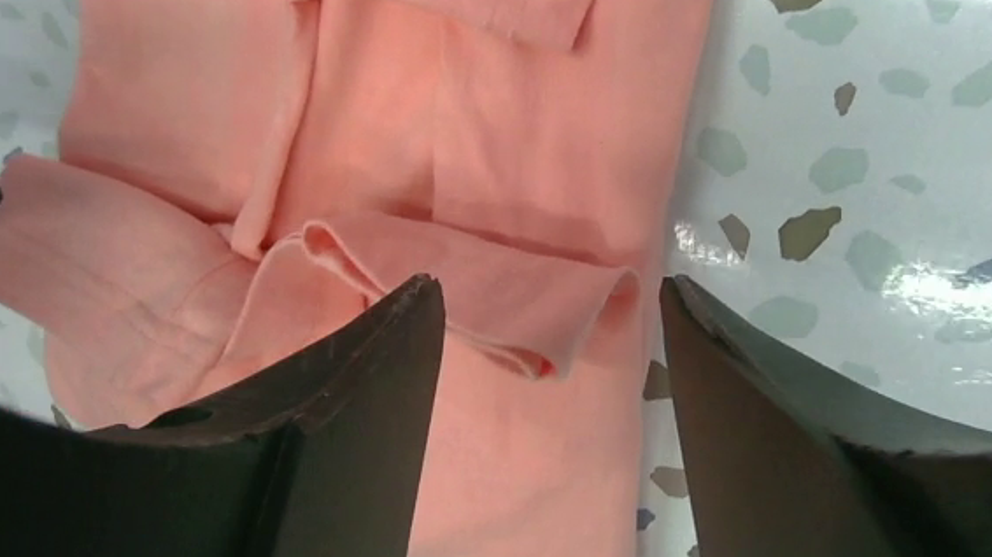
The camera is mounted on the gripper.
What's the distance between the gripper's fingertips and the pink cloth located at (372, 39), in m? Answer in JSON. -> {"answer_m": 0.122}
